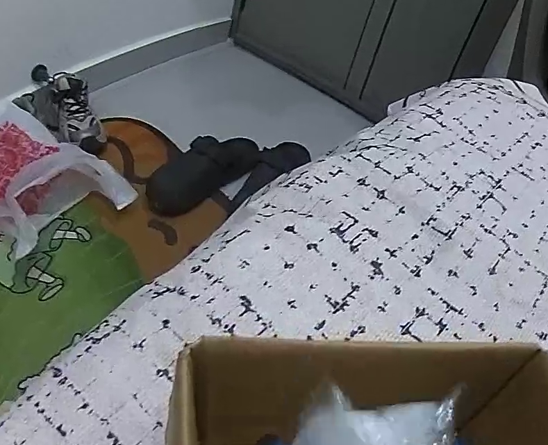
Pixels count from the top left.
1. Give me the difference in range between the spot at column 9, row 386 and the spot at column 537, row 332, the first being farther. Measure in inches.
14.9 inches.
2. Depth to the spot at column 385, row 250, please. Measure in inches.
13.8 inches.
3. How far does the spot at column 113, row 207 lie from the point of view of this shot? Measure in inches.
37.8 inches.
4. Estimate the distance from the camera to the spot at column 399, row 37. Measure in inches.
47.6 inches.
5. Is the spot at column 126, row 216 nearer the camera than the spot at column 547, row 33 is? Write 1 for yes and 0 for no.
0
